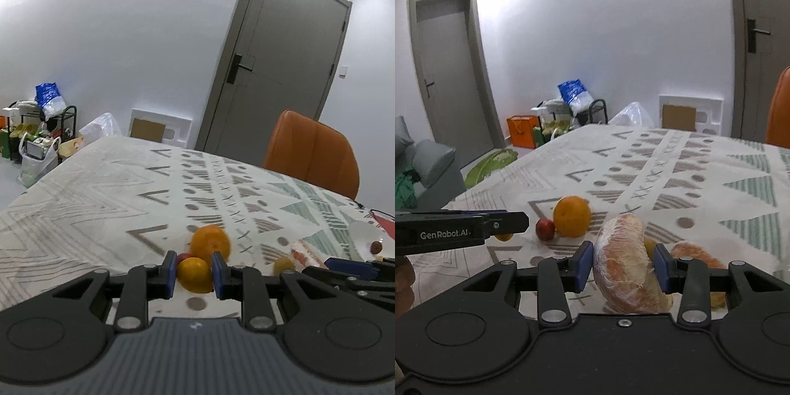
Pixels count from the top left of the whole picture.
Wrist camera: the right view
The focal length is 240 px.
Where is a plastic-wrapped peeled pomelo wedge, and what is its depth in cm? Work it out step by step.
Position in the image: (626, 268)
Edge pixels: (595, 282), (650, 260)
Span in pixels = sqrt((650 - 595)**2 + (282 - 260)**2) = 59 px
Physical span ~ 3.0 cm
Depth = focal length * physical span / span in pixels = 240 * 3.0 / 59 = 12.2 cm
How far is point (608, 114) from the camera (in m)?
1.927
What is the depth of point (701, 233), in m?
0.233
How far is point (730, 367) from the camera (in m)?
0.037
